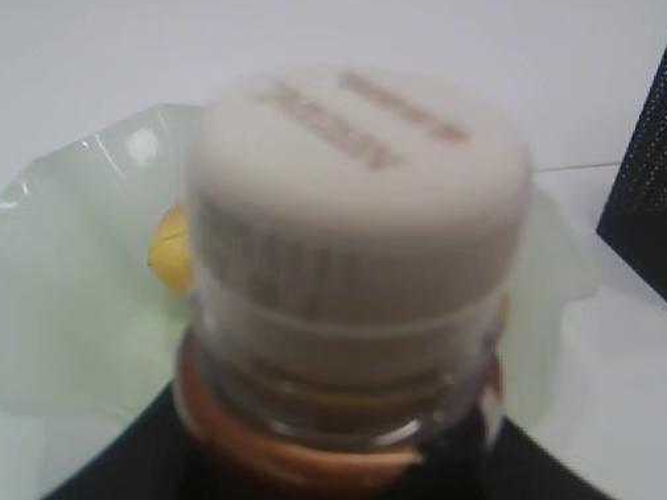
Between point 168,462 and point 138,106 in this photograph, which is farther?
point 138,106

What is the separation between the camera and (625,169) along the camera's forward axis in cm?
31.5

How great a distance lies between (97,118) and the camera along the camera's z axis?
407 mm

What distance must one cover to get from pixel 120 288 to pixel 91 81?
0.254 meters

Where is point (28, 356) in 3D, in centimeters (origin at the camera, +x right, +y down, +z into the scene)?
(-10.9, 3.8, 23.1)

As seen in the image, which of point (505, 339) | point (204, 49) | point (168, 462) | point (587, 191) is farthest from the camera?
point (204, 49)

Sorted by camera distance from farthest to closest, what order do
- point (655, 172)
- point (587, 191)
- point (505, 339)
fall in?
point (587, 191), point (655, 172), point (505, 339)

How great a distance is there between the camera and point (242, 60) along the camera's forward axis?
0.504 meters

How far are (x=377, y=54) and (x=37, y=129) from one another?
0.276 m

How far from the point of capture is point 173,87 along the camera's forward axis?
17.88 inches

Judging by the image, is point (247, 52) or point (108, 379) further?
point (247, 52)

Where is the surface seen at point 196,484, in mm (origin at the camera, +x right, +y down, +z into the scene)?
(-19, 32, 90)

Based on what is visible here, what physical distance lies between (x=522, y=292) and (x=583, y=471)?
0.066m

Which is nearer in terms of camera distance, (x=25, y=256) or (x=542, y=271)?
(x=25, y=256)

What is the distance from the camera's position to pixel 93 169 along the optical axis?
266 mm

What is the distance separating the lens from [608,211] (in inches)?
13.04

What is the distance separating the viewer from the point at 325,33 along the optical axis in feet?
1.866

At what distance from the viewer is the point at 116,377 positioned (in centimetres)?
23.1

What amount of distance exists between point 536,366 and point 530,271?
3.9 centimetres

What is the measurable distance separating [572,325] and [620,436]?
0.057m

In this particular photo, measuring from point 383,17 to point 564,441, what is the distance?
1.558ft

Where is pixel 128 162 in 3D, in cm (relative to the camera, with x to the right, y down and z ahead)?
(-8.9, -3.8, 27.8)

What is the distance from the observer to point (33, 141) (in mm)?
377
